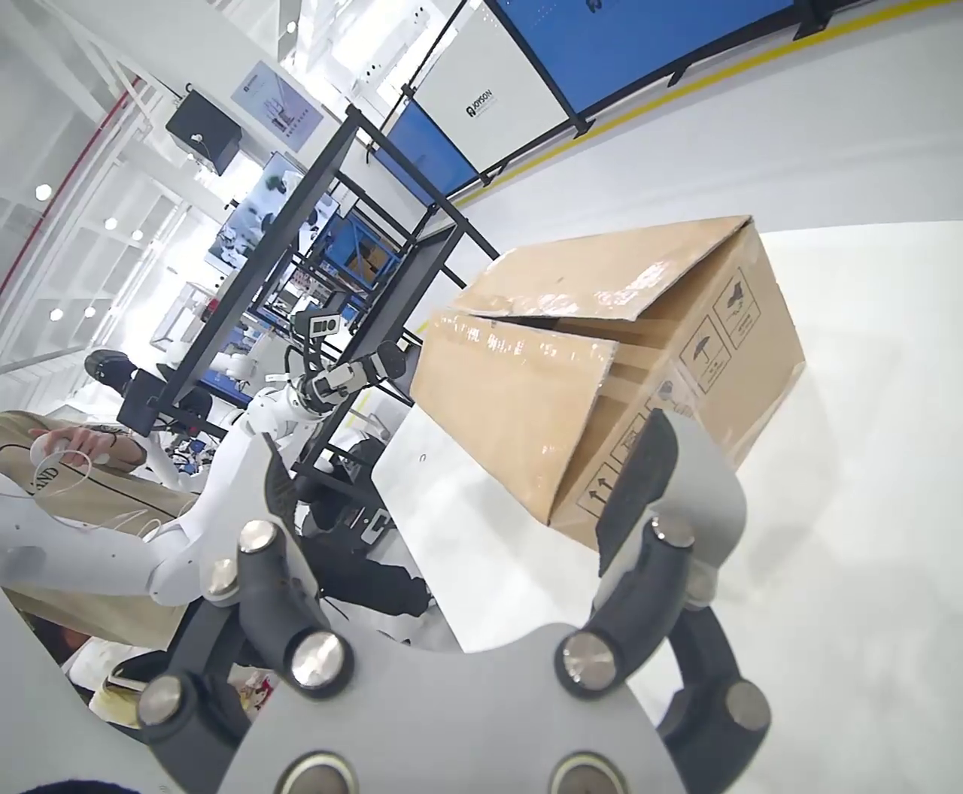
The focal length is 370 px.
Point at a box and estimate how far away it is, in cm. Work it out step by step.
Position in the image: (546, 368)
Edge pixels: (465, 449), (772, 271)
Apparent span = √((772 − 465)² + (449 − 271)²) = 355 px
Actual span ≈ 27.2 cm
Depth = focal length × actual span / apparent span = 370 × 27.2 / 355 = 28.3 cm
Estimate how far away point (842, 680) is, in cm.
19.8
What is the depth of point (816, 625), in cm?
22.1
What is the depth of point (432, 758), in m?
0.05
